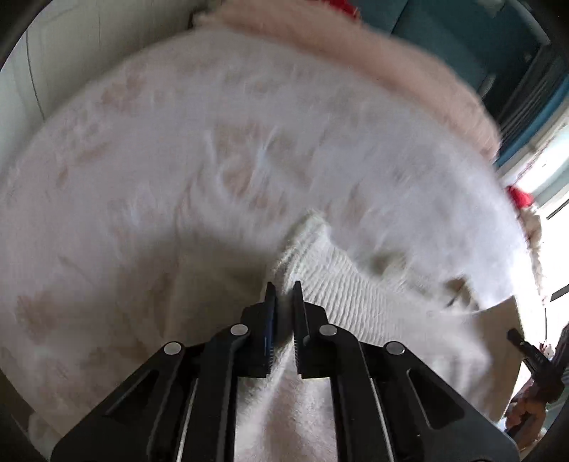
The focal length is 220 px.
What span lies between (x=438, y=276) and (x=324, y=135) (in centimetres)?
26.1

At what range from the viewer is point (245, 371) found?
0.06 metres

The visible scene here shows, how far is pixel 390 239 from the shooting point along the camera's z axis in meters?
0.24

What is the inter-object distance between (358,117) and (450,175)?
288 mm

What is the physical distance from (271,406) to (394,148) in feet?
1.44

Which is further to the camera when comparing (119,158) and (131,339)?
(119,158)

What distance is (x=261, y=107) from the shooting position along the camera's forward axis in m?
0.29

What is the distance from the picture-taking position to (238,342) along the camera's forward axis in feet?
0.23

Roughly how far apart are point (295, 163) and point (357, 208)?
0.09 m

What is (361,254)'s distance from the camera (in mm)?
215

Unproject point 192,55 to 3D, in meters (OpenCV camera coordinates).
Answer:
(-0.204, -0.392, 0.339)

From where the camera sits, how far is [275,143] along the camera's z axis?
0.26 m

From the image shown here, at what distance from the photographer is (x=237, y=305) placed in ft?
0.51

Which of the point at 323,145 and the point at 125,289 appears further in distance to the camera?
the point at 323,145

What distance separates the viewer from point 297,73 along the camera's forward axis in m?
0.41

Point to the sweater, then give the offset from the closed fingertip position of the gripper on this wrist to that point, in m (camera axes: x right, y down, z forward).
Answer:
(341, 284), offset (0.050, 0.013, 0.054)

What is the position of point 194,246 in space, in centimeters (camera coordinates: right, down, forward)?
(-7.3, 1.3, 16.7)

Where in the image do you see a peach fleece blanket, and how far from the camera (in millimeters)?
[373, 53], 546 millimeters

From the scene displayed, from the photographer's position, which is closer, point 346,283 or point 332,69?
point 346,283
